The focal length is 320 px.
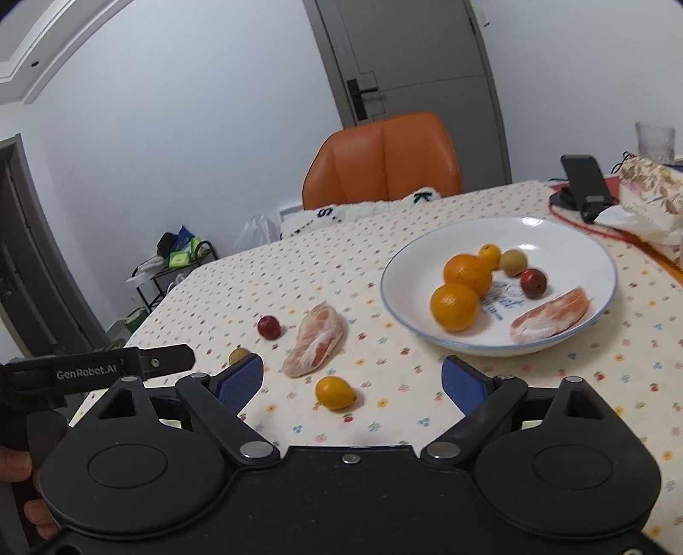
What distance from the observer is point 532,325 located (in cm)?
19.5

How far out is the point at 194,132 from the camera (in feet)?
5.166

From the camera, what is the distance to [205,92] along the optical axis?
4.795 ft

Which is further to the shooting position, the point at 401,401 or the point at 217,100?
the point at 217,100

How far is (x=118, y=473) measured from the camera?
0.128ft

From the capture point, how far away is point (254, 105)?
151.6 centimetres

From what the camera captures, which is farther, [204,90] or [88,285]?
[88,285]

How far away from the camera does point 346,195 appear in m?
0.907

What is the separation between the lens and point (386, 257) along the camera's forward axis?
1.331 ft

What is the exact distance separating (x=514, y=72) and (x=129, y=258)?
2721 mm

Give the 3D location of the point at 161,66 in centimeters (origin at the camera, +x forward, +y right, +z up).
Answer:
(134.9, -115.6, 131.3)

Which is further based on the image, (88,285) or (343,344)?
(88,285)

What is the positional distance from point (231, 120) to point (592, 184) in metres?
1.770

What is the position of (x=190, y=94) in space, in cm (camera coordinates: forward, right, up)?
(146.1, -94.2, 109.9)

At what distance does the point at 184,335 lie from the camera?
1.233ft

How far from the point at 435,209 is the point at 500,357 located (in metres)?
0.350

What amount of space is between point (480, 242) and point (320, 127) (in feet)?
4.989

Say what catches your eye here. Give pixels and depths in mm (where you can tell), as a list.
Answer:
- floral tissue pack (653, 192)
- orange chair (384, 158): 844 mm
- small yellow-orange fruit (335, 393): 209 mm
- stand (585, 188): 338 mm
- tan round fruit (513, 262): 269 mm
